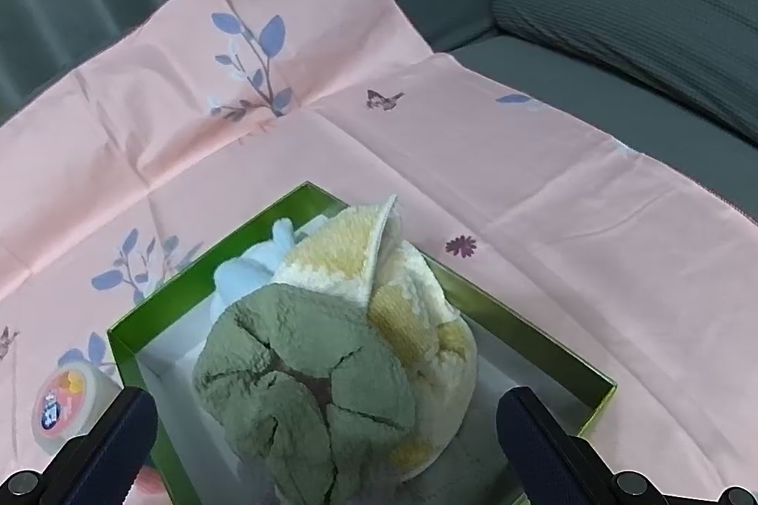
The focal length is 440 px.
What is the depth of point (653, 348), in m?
0.240
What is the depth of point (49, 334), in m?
0.446
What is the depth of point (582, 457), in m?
0.073
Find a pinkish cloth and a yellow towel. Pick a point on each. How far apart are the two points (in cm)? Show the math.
Pinkish cloth: pixel (122, 171), depth ≈ 58.7 cm
Yellow towel: pixel (357, 256), depth ≈ 21.7 cm
Gap across the image ≈ 34.1 cm
Depth gap = 58.7 − 21.7 = 37.0 cm
Straight-line distance = √(gap across the image² + depth gap²) = √(34.1² + 37.0²) = 50.3 cm
